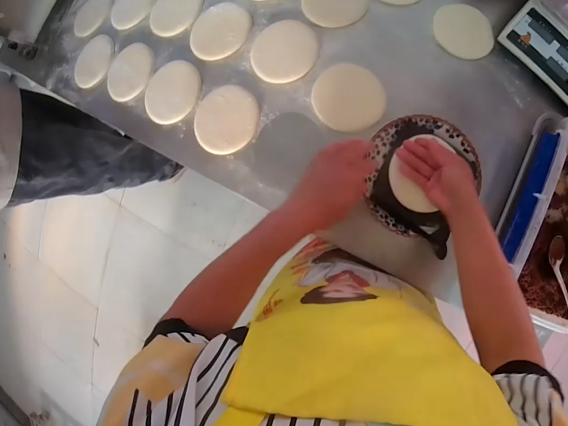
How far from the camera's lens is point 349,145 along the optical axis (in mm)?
422

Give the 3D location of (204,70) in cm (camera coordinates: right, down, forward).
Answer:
(-16.0, -25.9, 56.7)

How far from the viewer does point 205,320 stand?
0.371 meters

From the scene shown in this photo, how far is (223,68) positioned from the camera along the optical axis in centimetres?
56.1

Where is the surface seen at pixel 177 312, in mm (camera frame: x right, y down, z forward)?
(-131, 110, 369)

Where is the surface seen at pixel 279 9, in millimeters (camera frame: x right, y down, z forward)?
(-36, -375, 539)

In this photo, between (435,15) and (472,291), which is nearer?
(472,291)

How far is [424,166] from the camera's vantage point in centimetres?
47.8

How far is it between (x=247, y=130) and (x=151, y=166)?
2.589ft

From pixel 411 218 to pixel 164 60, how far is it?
21.80 inches

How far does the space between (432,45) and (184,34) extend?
46.4 centimetres

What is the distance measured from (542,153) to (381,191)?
11.11 inches

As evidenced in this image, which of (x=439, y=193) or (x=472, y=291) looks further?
(x=439, y=193)

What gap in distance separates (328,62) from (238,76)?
0.520ft

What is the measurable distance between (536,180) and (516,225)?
0.083 m

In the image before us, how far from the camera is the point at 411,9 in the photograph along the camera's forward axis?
1.629 ft

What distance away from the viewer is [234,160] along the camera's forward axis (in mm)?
564

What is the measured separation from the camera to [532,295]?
1.436 feet

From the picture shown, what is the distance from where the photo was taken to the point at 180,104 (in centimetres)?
57.2

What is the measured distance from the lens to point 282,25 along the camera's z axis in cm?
53.1
